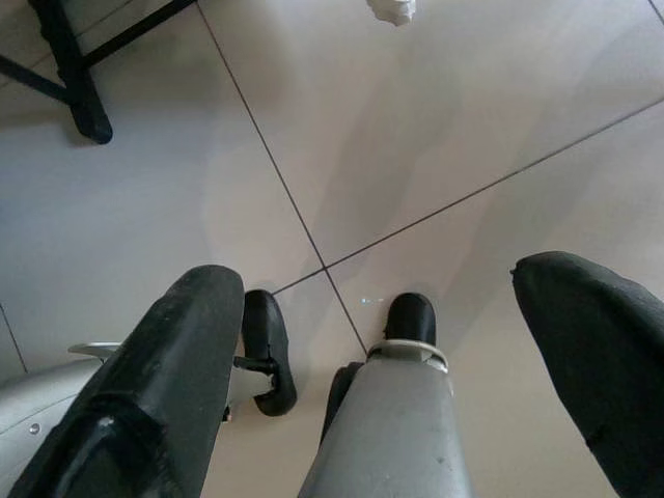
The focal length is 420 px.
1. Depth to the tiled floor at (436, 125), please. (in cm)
Its depth is about 64.3 cm.
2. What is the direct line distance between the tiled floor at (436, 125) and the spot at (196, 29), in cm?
My estimate is 43.8 cm.
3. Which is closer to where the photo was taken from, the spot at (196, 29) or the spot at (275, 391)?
The spot at (275, 391) sits closer.
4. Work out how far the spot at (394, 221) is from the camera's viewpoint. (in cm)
About 63.9 cm.
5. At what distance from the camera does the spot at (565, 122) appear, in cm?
Roughly 60.6 cm.
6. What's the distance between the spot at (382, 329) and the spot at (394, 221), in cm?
The distance is about 16.4 cm.
